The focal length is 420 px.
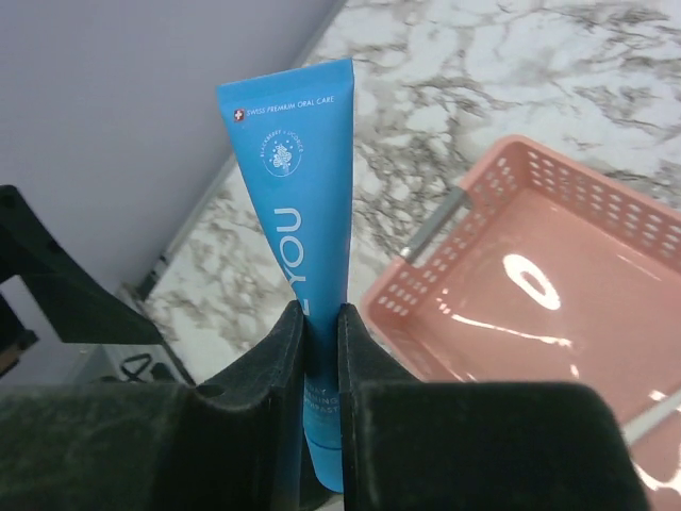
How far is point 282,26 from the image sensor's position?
67.0cm

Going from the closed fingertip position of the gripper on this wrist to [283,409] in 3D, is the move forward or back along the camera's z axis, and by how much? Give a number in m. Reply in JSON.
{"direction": "back", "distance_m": 0.074}

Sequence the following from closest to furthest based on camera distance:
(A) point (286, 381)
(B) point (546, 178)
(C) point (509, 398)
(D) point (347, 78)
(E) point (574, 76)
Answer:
(C) point (509, 398) < (A) point (286, 381) < (D) point (347, 78) < (B) point (546, 178) < (E) point (574, 76)

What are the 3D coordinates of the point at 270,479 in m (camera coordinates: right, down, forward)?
(-0.011, 0.034, 0.065)

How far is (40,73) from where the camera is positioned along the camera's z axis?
0.505 meters

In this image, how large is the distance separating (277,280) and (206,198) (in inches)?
9.34

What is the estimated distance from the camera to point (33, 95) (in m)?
0.512

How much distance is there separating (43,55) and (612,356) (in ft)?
2.256

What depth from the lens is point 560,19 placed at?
0.459m

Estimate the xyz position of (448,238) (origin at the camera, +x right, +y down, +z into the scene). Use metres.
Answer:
(0.098, -0.018, 0.391)

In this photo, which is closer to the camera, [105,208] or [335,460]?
[335,460]

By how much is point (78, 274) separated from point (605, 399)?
389 millimetres

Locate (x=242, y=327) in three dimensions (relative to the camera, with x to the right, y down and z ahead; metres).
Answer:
(-0.135, 0.091, 0.553)

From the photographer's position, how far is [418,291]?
41.4cm

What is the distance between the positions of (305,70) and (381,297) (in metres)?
0.283

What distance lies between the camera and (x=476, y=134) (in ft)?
1.535

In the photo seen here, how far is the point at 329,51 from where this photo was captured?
64.0cm

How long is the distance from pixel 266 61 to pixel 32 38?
31.7 centimetres

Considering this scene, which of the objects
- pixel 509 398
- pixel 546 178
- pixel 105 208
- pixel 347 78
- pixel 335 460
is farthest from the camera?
pixel 105 208

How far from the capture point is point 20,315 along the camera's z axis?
2.089ft

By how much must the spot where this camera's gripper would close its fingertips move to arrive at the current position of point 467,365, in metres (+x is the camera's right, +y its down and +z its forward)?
(0.123, 0.082, 0.245)

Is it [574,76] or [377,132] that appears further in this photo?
[377,132]

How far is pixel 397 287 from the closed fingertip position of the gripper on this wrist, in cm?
24.4

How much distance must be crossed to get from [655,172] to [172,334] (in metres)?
0.619

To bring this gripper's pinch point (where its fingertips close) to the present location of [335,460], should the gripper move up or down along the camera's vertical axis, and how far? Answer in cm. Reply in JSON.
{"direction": "down", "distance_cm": 5.4}

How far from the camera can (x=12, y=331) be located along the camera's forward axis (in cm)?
24.7
